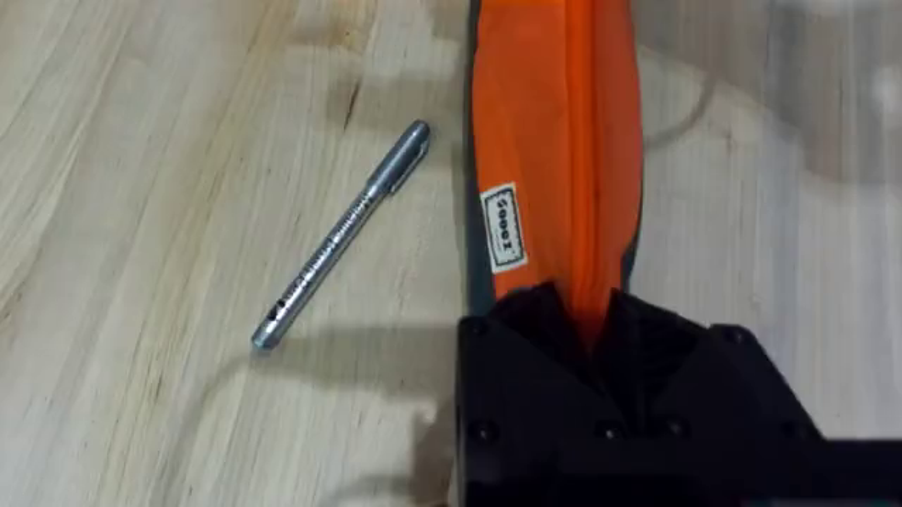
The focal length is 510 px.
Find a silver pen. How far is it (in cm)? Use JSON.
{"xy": [409, 149], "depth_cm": 27.1}
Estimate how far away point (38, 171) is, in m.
0.273
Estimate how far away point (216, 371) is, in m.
0.249
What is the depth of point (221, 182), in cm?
27.4
